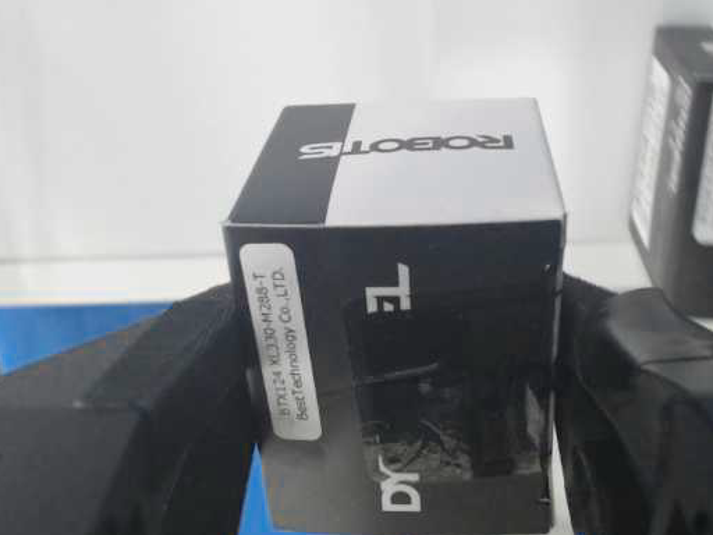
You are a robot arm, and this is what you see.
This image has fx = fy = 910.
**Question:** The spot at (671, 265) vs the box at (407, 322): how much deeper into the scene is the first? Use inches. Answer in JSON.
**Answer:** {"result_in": 3.2}

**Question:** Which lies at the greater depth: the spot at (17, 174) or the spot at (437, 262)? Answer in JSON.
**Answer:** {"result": "spot at (17, 174)"}

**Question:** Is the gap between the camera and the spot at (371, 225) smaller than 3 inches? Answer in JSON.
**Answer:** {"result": false}

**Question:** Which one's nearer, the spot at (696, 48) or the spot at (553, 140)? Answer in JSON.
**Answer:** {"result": "spot at (696, 48)"}

